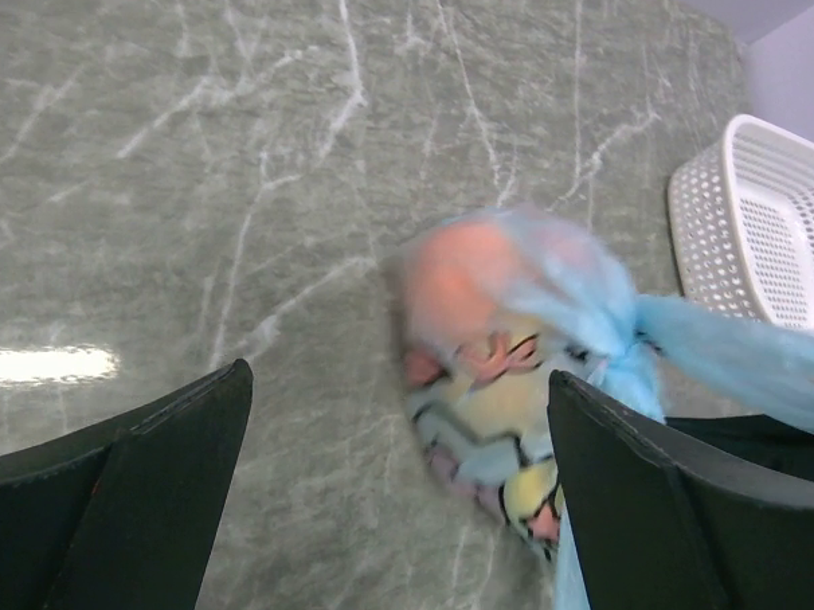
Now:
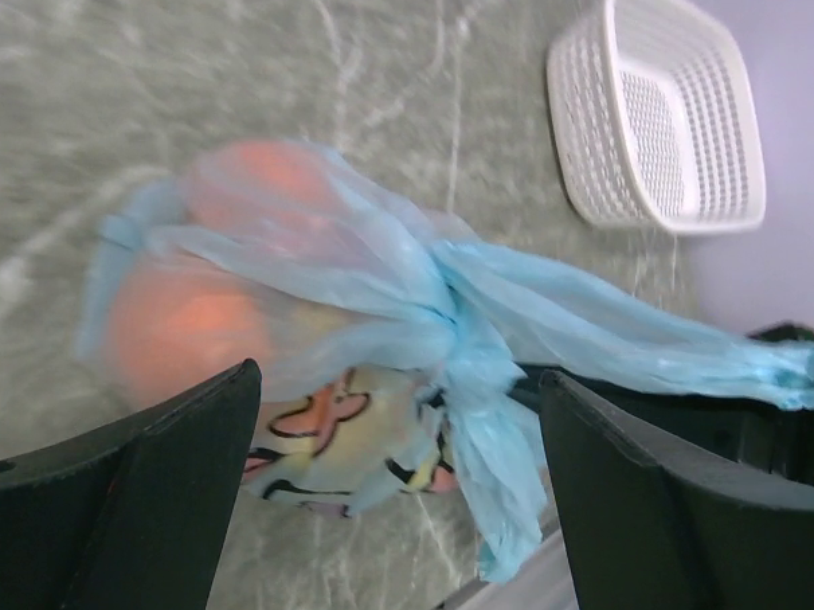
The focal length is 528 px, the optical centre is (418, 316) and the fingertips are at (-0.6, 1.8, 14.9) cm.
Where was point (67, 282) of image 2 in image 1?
[300, 335]
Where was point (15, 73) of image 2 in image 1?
[289, 191]
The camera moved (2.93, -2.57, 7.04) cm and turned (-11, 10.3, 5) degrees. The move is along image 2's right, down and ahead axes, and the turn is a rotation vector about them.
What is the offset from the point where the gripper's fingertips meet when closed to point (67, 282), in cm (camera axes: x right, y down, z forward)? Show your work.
Same point in image 1: (300, 335)
Lens distortion: small
Corrected for the turn = (300, 335) rotated by (11, -10.3, -5) degrees = (191, 246)
Shift in x = 191 - 67 = 124 px
Pixels from centre = 191 - 418 = -227 px
Depth = (focal length × move right - pixels from centre × move ahead) / shift = (528 × 2.93 - (-227) × 7.04) / 124 = (1547.04 - (-1598.08)) / 124 = 3145.12 / 124 = 25.4 cm
Right of the camera ≈ -17.1 cm
Down from the camera ≈ -1.6 cm
From the fingertips = (right, down, depth) - fingertips = (-17.1, -1.6, 25.4) - (-0.6, 1.8, 14.9) = (-16.5, -3.4, 10.5) cm
Between the fingers? no
